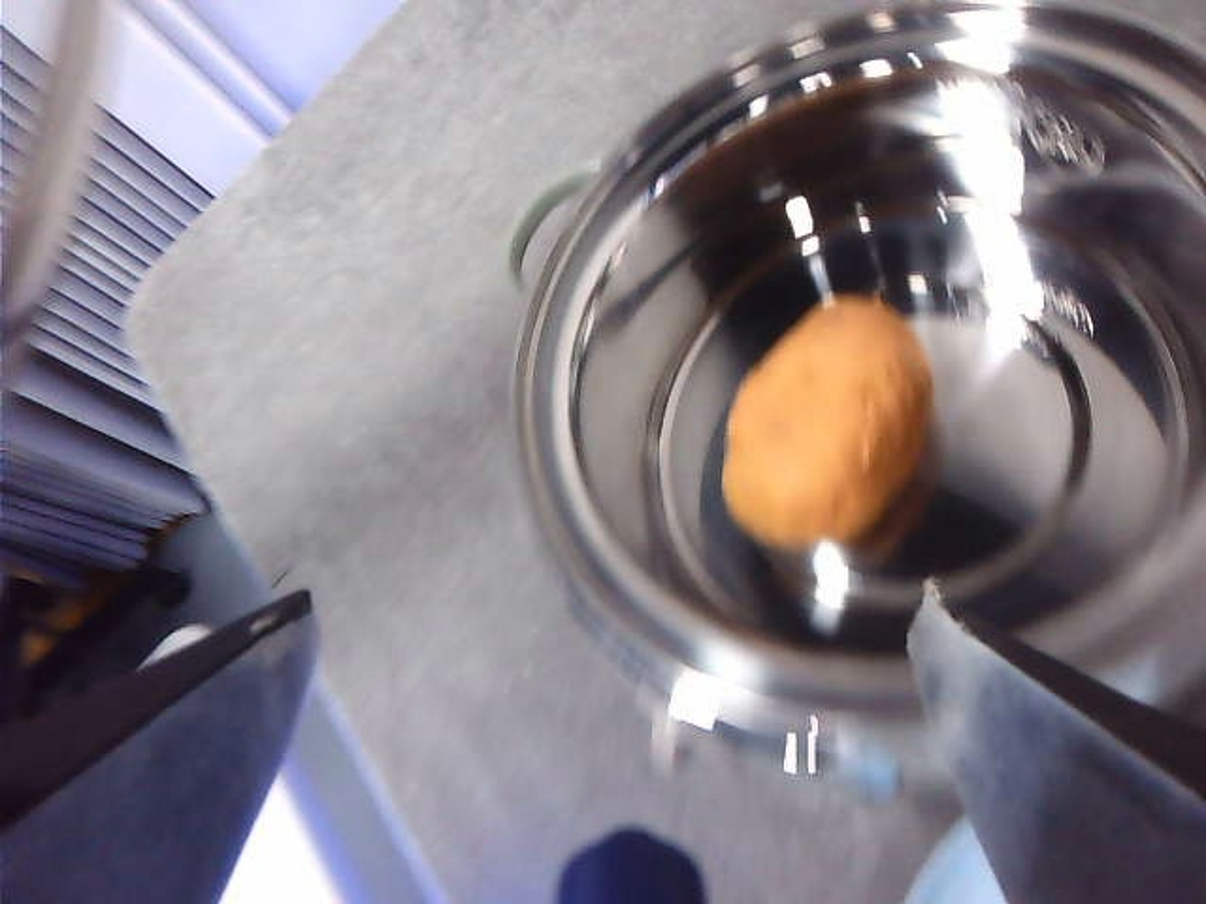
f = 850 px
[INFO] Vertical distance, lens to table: 36.0 centimetres
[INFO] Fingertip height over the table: 23.9 centimetres
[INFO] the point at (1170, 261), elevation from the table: 8.9 centimetres
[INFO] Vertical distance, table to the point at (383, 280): 0.0 centimetres
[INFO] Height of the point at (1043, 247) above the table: 6.8 centimetres
